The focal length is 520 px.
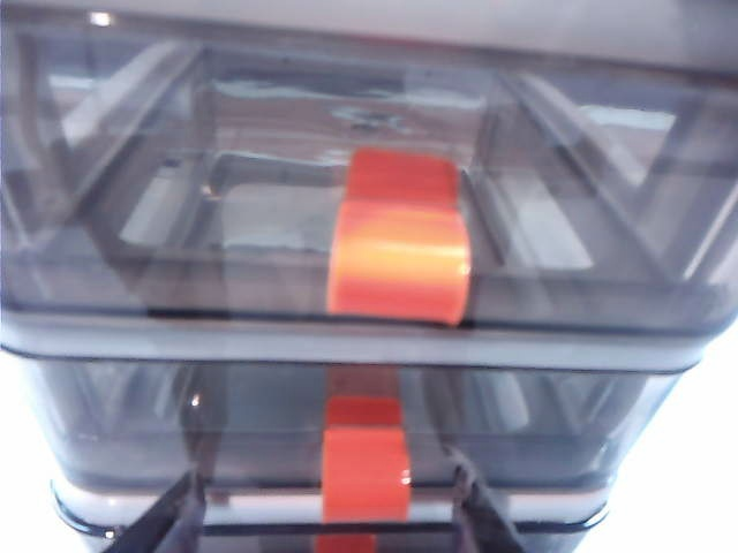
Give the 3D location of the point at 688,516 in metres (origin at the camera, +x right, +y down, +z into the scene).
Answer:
(0.109, 0.084, 0.184)

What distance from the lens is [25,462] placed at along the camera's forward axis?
17.5 centimetres

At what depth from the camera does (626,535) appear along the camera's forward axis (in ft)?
0.579

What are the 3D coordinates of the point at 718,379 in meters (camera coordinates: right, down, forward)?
(0.157, 0.047, 0.243)

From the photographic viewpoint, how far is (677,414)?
22.4 centimetres

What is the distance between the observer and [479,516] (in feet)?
0.271

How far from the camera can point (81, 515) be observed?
0.116 m

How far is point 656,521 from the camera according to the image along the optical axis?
7.16 inches

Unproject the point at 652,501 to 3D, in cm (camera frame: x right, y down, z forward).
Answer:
(9.8, 8.0, 18.8)

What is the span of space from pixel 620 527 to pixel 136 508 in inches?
6.03

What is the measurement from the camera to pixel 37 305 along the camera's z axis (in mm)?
86

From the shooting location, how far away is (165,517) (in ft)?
0.266

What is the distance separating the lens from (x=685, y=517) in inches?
7.24
